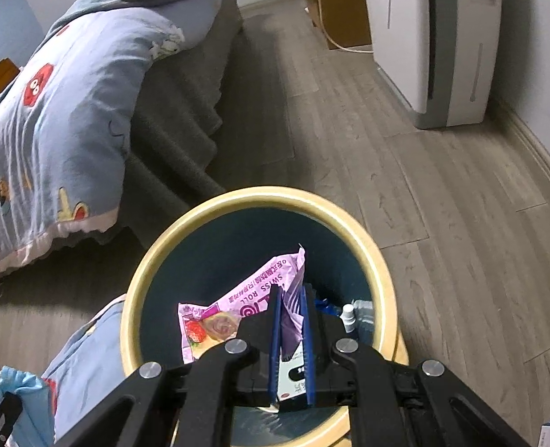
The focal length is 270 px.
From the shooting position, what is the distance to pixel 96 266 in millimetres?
678

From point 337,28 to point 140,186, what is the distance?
3.450ft

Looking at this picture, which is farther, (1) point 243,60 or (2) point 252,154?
(1) point 243,60

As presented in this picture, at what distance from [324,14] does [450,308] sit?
1126 mm

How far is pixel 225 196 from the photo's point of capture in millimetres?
287

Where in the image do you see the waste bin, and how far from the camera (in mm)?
(383, 288), 191 mm

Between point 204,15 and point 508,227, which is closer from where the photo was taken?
point 508,227

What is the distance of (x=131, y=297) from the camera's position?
25.4cm

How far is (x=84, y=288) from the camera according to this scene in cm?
65.1

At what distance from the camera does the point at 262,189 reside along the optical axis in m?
0.278

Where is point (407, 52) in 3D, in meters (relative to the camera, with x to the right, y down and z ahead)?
(0.317, -0.423, 0.518)

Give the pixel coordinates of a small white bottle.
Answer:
[348, 315]

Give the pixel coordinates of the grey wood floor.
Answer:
(450,186)

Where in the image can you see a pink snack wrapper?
[241,310]

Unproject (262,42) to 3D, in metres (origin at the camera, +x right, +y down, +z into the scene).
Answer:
(-0.088, -1.028, 1.309)

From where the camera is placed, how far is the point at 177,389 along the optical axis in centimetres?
6.0

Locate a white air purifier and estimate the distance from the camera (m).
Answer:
(428, 25), 0.391 m

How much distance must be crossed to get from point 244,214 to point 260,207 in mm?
20

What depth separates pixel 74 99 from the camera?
215 millimetres

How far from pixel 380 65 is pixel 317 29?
754 mm

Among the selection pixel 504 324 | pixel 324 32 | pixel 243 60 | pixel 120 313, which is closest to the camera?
pixel 120 313

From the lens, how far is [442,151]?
56.9 cm
